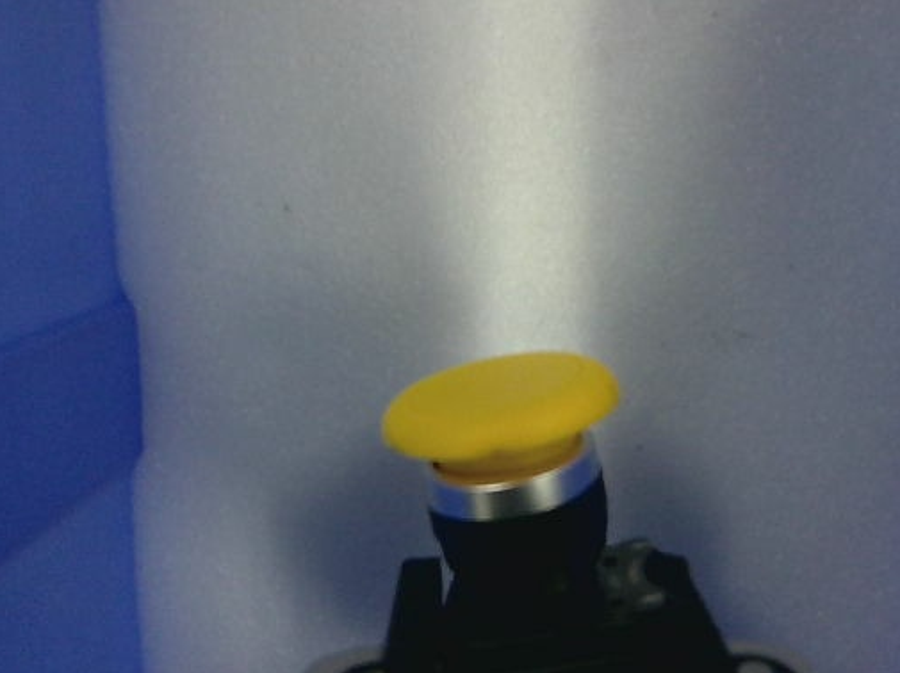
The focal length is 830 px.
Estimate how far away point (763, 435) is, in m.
0.177
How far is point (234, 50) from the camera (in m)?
0.163
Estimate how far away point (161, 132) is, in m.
0.165
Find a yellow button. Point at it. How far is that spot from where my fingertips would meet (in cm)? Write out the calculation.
Where the fingertips would meet: pixel (540, 607), depth ≈ 16.0 cm
Yellow button: pixel (498, 417), depth ≈ 14.0 cm
Forward = object depth - fingertip depth = 14.0 - 16.0 = -2.0 cm
Right of the fingertips ≈ -0.9 cm
Down from the fingertips ≈ -3.9 cm
Distance = sqrt(forward^2 + right^2 + down^2) = sqrt((-2.0)^2 + (-0.9)^2 + (-3.9)^2) = 4.5 cm
